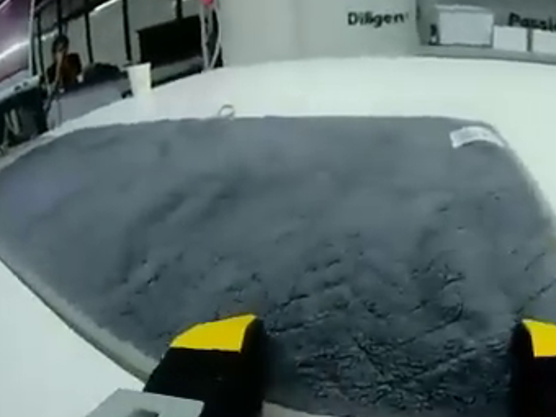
The depth at the spot at (231, 162) is three hundred eleven millimetres.
From the lens, the spot at (131, 309) is about one hundred fifty-nine millimetres away.
The range from the camera to the spot at (509, 30) is one thousand six hundred twenty millimetres.
The depth of the spot at (329, 8) exceeds that of the spot at (524, 198) by two thousand two hundred seventy-six millimetres.
Measured point to point, the spot at (506, 72) and the spot at (216, 193) are seven hundred forty-three millimetres apart.
